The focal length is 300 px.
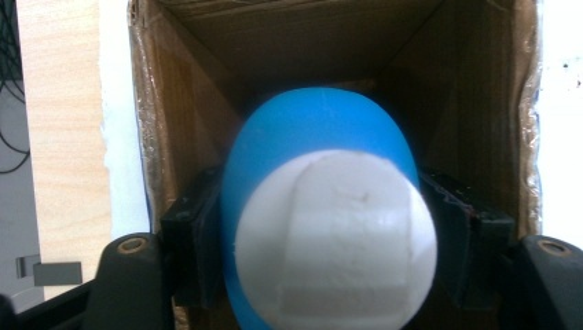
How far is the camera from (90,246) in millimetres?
274

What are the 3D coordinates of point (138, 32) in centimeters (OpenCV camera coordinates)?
(-4.1, -3.5, 7.9)

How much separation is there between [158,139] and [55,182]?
26.5cm

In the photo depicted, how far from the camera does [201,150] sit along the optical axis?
96 mm

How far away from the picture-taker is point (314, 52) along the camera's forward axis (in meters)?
0.14

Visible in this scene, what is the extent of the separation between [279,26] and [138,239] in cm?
8.6

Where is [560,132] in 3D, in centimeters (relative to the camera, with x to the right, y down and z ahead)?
(20.6, -2.5, 22.7)

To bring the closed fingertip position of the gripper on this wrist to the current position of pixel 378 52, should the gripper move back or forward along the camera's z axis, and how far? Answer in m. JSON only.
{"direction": "forward", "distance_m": 0.047}

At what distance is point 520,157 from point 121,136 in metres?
0.27

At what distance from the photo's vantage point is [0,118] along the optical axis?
40.45 inches

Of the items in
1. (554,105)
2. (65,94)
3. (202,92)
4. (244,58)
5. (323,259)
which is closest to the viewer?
(323,259)

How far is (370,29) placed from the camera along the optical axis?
0.12 meters

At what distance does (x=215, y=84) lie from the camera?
5.04 inches

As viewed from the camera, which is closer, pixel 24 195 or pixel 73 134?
pixel 73 134

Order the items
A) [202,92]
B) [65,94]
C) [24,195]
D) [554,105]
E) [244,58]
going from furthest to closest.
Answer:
[24,195]
[65,94]
[554,105]
[244,58]
[202,92]

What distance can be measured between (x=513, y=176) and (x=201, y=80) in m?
0.10

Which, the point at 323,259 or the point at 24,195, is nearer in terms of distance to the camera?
the point at 323,259

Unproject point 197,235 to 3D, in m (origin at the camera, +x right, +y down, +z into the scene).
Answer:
(-0.021, 0.016, 0.066)

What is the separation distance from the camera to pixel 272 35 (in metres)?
0.12

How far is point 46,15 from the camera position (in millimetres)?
269

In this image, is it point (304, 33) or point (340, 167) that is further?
point (304, 33)

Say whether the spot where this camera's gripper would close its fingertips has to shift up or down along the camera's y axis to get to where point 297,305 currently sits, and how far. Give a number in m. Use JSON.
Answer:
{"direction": "down", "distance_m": 0.021}

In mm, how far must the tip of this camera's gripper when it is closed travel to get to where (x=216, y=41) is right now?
67

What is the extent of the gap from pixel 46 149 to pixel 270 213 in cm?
31.0

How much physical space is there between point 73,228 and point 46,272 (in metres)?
0.05

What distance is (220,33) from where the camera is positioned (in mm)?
108

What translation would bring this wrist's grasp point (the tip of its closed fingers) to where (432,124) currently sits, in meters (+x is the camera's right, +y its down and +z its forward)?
(0.050, -0.025, 0.012)
